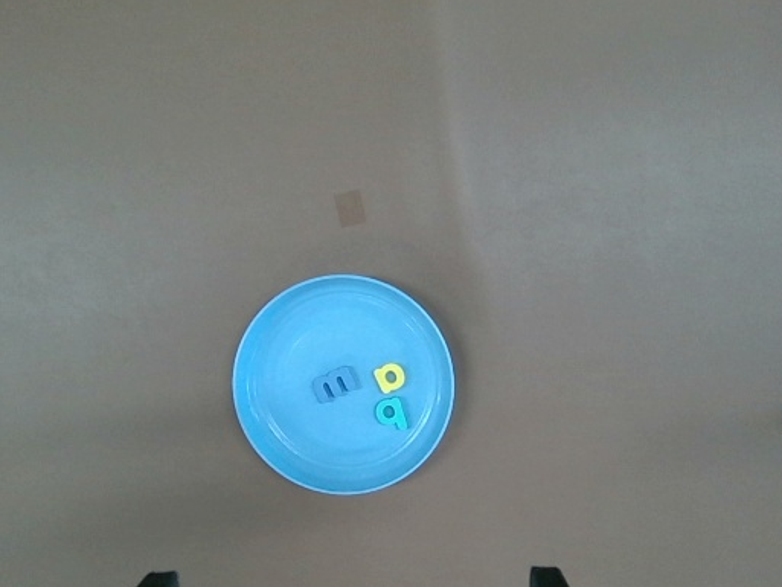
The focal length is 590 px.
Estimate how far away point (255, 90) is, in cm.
52.2
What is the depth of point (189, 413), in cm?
55.8
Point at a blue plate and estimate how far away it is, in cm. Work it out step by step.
Position in the image: (345, 372)
Endpoints: (233, 384), (453, 384)
Size in the image = 453 - 233 = 220 px
True size ≈ 19.6 cm
Depth = focal length × true size / size in the image = 590 × 19.6 / 220 = 52.6 cm
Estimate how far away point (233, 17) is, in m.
0.515
